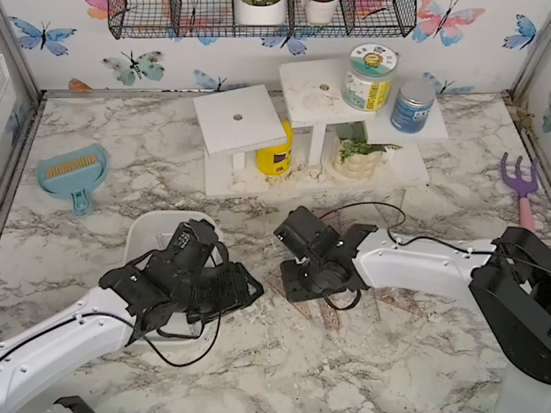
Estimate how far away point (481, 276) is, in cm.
49.8
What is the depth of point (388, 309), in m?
0.90
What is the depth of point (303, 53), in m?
1.19
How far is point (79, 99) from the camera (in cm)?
124.1
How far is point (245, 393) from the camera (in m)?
0.82
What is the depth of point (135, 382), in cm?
82.6
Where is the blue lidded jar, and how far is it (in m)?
(414, 98), 0.894 m
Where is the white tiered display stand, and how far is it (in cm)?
(307, 140), 103.0 cm
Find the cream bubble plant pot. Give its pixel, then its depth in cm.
(357, 159), 100.4 cm
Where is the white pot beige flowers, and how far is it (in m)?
(255, 5), 0.920 m
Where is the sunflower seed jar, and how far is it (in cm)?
(368, 88), 84.5 cm
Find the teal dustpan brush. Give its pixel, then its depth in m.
(73, 173), 1.068 m
